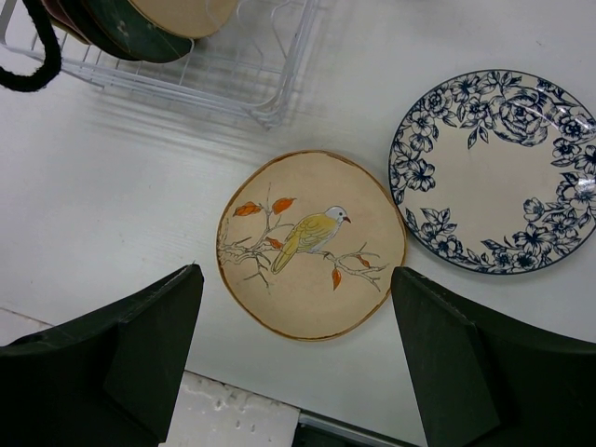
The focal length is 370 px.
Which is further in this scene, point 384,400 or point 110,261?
point 110,261

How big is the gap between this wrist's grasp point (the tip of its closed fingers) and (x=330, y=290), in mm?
252

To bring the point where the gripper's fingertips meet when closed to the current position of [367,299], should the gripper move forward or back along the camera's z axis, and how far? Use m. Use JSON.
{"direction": "forward", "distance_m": 0.232}

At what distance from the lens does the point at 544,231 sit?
37.1cm

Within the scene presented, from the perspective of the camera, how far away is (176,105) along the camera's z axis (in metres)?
0.457

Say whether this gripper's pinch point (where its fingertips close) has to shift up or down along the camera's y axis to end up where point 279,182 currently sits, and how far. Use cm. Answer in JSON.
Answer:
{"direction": "up", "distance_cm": 6.4}

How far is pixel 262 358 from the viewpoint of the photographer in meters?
0.404

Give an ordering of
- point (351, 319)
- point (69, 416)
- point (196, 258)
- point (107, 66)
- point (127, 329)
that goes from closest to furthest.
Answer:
point (69, 416)
point (127, 329)
point (351, 319)
point (196, 258)
point (107, 66)

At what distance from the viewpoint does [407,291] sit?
127 millimetres

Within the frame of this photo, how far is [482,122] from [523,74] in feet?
0.214

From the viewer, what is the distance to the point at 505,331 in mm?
78

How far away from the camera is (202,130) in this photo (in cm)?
44.7

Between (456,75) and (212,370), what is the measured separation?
432mm

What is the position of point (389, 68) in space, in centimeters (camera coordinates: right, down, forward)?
(11.1, -17.9, 42.5)

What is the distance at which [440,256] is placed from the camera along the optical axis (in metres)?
0.374

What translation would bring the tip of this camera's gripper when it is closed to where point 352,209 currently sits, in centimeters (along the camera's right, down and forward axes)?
(6.3, -3.5, 25.1)

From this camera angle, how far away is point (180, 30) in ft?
1.050

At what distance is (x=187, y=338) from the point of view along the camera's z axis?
0.437 feet

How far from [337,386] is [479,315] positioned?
336 mm

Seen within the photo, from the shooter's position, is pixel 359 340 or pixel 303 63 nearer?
pixel 359 340

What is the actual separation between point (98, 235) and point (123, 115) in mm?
155

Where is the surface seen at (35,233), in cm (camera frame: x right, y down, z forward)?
(-33.0, 1.5, 46.2)

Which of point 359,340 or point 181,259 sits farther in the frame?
point 181,259

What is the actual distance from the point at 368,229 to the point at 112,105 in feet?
1.179

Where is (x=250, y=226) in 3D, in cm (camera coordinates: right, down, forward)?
(-5.0, 0.6, 41.3)

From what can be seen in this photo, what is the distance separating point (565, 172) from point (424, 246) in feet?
0.547

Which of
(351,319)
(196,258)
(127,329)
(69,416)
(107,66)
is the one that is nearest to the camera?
(69,416)
